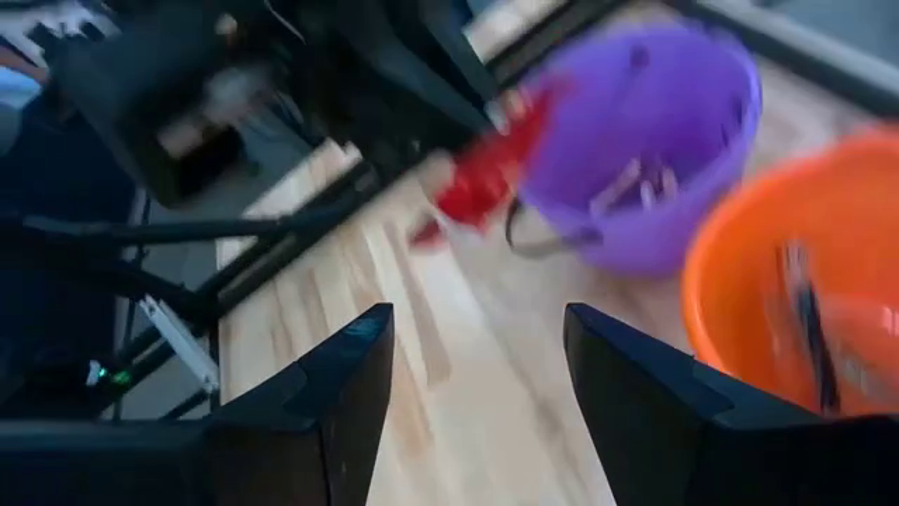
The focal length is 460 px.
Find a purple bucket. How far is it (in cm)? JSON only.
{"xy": [660, 104], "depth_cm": 38.7}
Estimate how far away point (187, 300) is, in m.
0.636
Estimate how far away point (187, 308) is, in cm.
64.0
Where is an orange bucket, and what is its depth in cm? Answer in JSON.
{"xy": [822, 203], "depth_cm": 25.5}
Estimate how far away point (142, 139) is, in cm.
13.4
